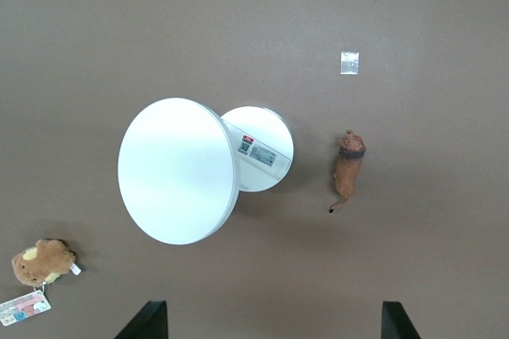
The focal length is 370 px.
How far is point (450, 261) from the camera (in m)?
0.559
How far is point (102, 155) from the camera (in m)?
0.530
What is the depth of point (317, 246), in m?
0.556
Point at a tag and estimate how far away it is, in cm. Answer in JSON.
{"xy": [29, 304], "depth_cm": 58.3}
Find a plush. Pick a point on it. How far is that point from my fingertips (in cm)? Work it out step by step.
Where the fingertips would meet: pixel (275, 309), depth ~ 16.4 cm
Plush: pixel (46, 261), depth ~ 53.8 cm
Forward = object depth - fingertip depth = 53.8 - 16.4 = 37.4 cm
Right of the fingertips ~ -36.6 cm
Down from the fingertips ~ 7.1 cm
Distance = sqrt(forward**2 + right**2 + down**2) = sqrt(37.4**2 + (-36.6)**2 + 7.1**2) = 52.8 cm
